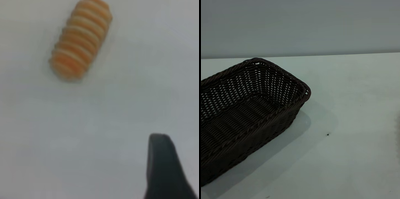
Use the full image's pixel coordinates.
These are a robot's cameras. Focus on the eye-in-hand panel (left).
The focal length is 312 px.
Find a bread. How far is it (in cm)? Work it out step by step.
Pixel: (80, 38)
Edges: (62, 30), (100, 48)
Size in pixels = sqrt((100 - 62)**2 + (48 - 30)**2) = 42 px
Actual size ~ 6.3 cm
Distance from the camera = focal length * actual size / size in pixels = 312 * 6.3 / 42 = 46.8 cm
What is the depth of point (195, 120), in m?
0.465
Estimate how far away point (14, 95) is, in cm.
45.6
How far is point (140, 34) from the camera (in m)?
0.525
